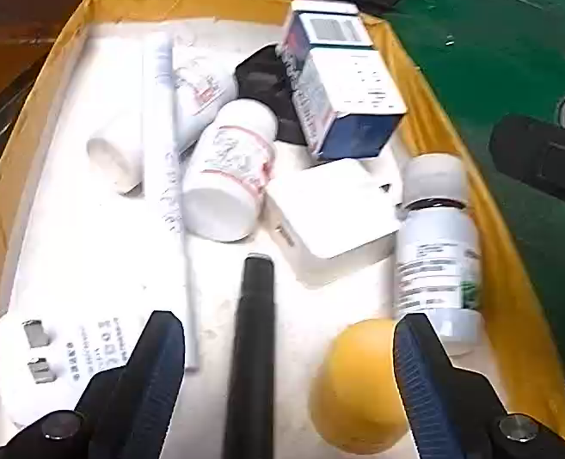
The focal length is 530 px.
Tell me if pixel (132,290) is nearer to the camera than 10 centimeters. Return JSON. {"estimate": false}
If you stretched a string from pixel (268,290) straight to pixel (69,373), how long would it be (cm)? A rough figure will do. Return JSON. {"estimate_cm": 8}
Pixel (132,290) from pixel (105,341), distance (cm)? A rough figure will do. Return JSON. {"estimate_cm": 4}
Pixel (141,258) or pixel (281,162), farther from camera? Return JSON. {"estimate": "pixel (281,162)"}
